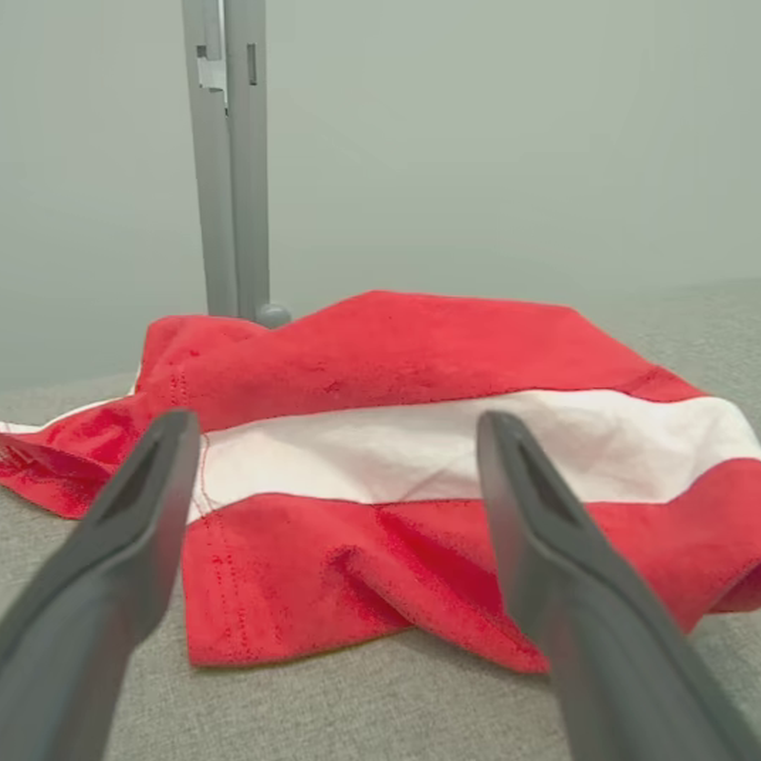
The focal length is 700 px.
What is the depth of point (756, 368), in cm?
39.0
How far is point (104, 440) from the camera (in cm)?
27.3
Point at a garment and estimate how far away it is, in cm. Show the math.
Pixel: (338, 550)
Edge pixels: (408, 626), (414, 294)
Size in pixels = √((414 - 408)² + (626 - 294)²) = 332 px
Physical size ≈ 11.4 cm
Distance from the camera = focal length × physical size / size in pixels = 700 × 11.4 / 332 = 24.0 cm
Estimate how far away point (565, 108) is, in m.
0.683
